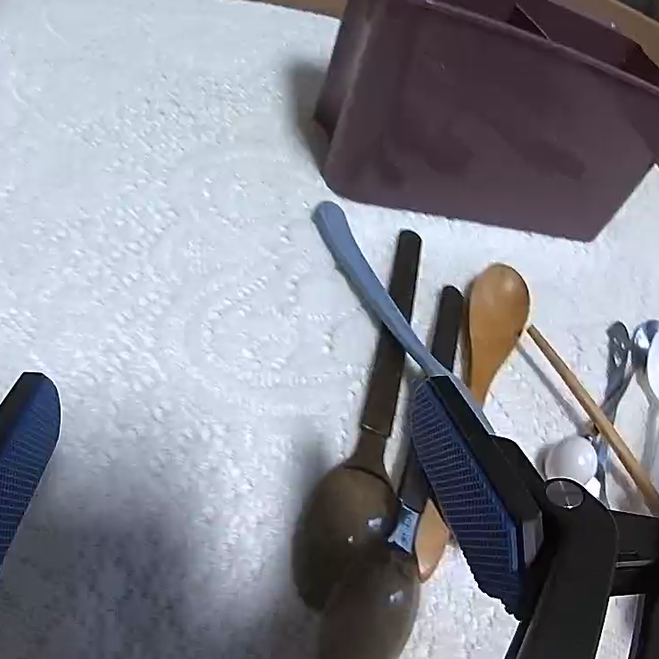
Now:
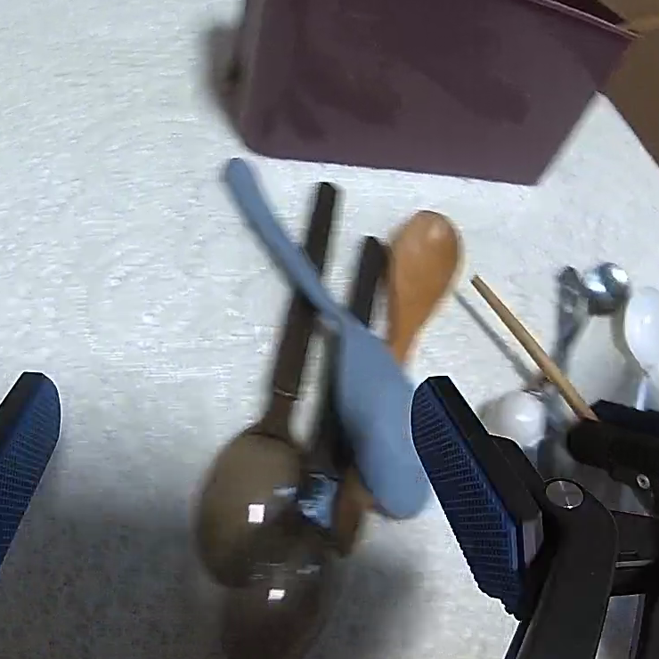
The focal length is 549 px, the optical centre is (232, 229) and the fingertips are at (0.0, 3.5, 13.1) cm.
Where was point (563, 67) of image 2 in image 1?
[623, 132]
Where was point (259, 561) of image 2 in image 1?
[351, 587]
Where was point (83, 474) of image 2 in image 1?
[187, 500]
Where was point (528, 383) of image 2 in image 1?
[580, 429]
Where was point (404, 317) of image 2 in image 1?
[479, 363]
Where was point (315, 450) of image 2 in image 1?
[401, 484]
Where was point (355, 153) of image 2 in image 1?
[430, 202]
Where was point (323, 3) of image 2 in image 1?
[425, 61]
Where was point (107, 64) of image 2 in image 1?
[195, 94]
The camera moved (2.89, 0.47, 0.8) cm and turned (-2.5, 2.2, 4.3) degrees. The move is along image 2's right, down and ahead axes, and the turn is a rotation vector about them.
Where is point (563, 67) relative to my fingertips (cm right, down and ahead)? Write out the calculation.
In image 1: (623, 132)
Lens distortion: too large to triangulate
Depth: about 20.5 cm
Right of the camera: about 14.8 cm
Down from the camera: about -7.2 cm
From the fingertips = (right, down, depth) - fingertips = (14.8, -7.2, 20.5) - (0.0, 3.5, 13.1) = (14.8, -10.7, 7.4) cm
Between the fingers? no
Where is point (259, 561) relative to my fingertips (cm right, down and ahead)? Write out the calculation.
In image 1: (351, 587)
Lens distortion: too large to triangulate
Depth: about 12.3 cm
Right of the camera: about 0.7 cm
Down from the camera: about 8.6 cm
From the fingertips = (right, down, depth) - fingertips = (0.7, 8.6, 12.3) - (0.0, 3.5, 13.1) = (0.7, 5.1, -0.8) cm
Between the fingers? no
